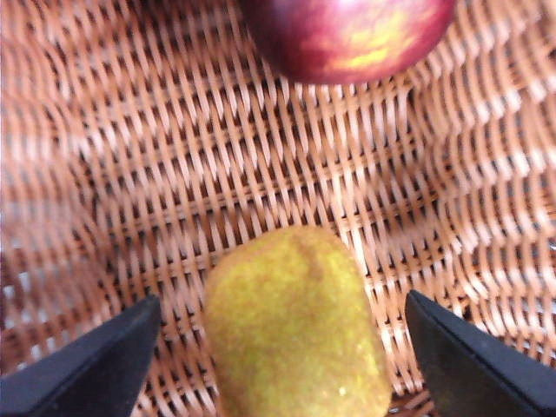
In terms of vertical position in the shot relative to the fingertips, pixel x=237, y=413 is further down.
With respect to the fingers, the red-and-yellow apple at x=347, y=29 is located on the right.
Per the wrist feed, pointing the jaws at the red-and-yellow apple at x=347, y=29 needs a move up.
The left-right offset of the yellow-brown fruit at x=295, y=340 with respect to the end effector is 0.002 meters to the right.
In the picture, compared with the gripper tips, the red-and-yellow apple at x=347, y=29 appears higher.
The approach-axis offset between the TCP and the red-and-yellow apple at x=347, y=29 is 0.010 meters.
